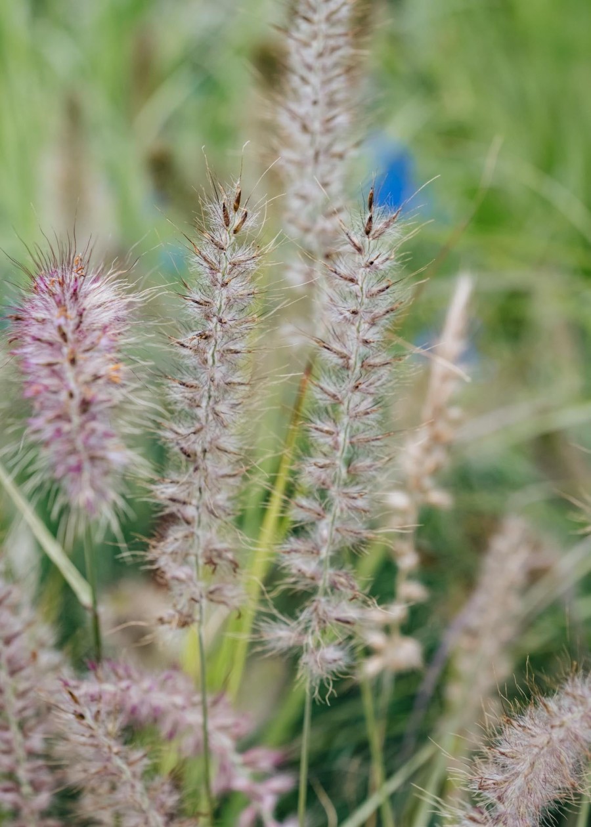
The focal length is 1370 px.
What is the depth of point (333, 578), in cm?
27.4
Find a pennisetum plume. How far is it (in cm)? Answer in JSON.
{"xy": [208, 421], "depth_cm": 25.9}
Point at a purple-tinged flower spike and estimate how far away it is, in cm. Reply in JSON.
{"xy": [342, 447], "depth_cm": 26.7}
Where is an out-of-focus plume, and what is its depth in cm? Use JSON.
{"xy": [418, 493], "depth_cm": 33.5}
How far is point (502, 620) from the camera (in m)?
0.35
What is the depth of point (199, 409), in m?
0.26
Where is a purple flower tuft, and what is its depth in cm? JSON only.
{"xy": [75, 377], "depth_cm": 25.9}
